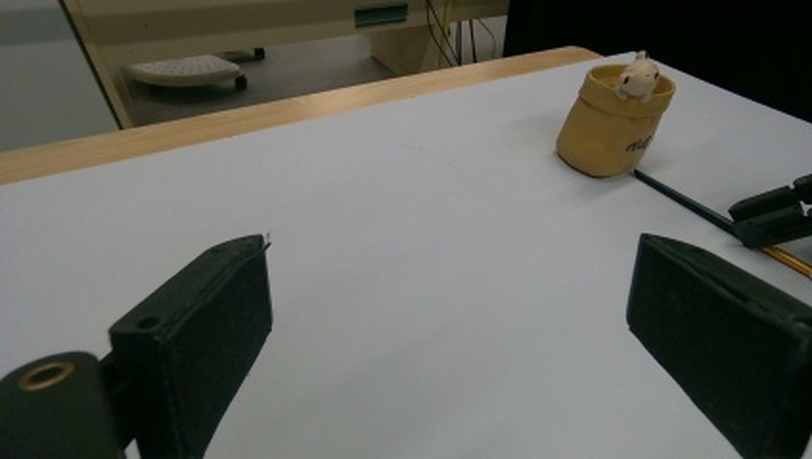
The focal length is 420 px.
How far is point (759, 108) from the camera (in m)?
0.504
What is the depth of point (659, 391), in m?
0.223
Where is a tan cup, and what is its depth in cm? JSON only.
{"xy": [609, 125], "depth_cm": 34.1}
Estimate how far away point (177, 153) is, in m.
0.363
